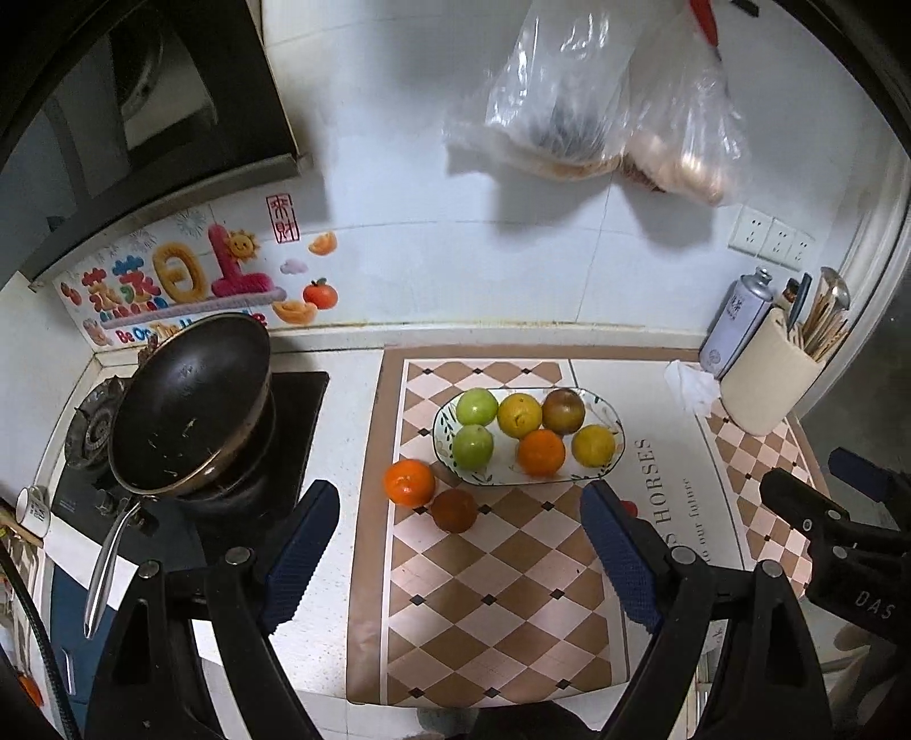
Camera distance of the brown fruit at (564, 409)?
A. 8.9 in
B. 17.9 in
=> B. 17.9 in
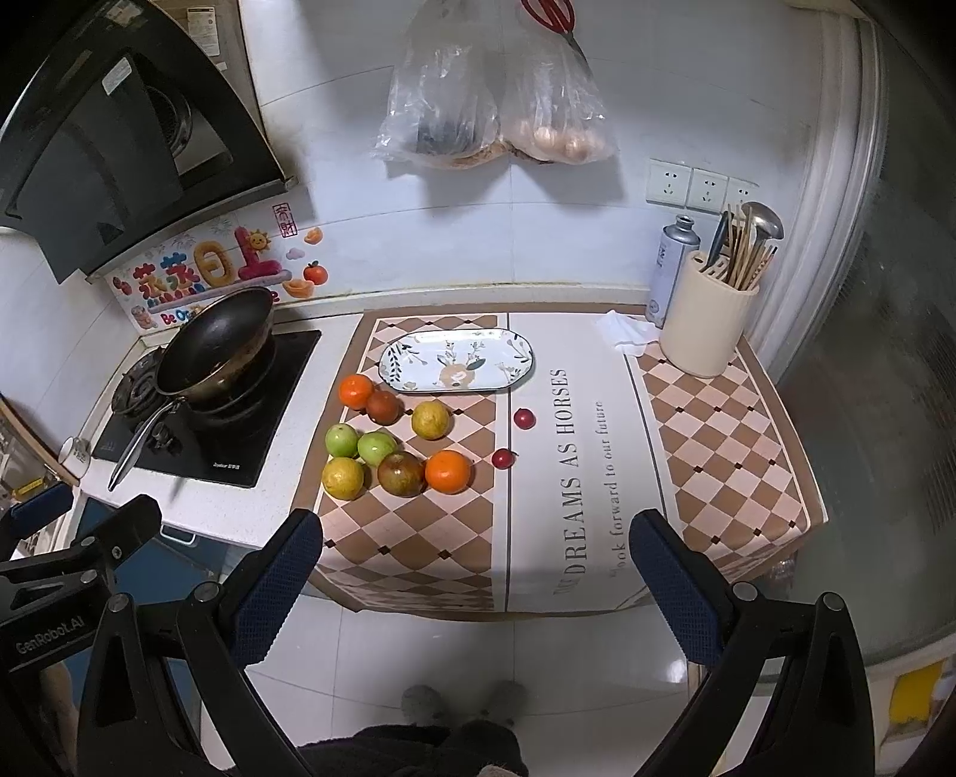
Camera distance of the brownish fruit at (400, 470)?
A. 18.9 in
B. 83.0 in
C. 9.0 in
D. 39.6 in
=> A. 18.9 in
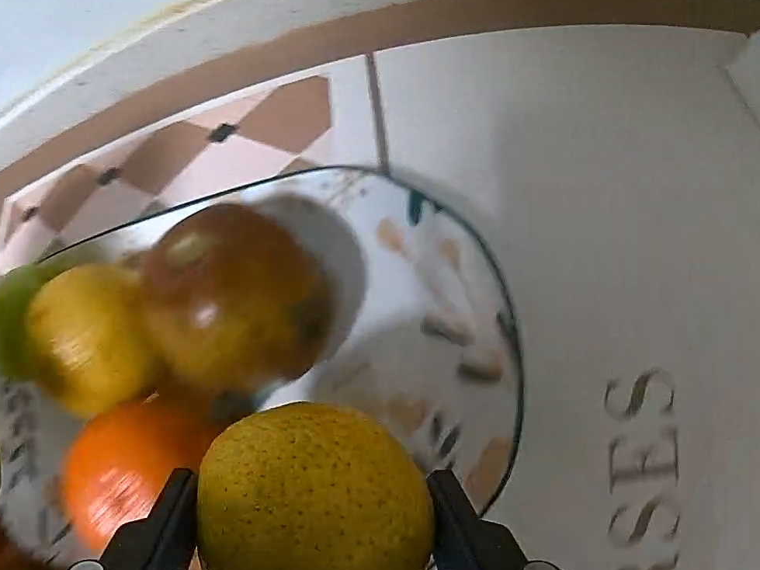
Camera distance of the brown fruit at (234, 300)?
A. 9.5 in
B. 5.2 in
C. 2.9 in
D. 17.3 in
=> B. 5.2 in
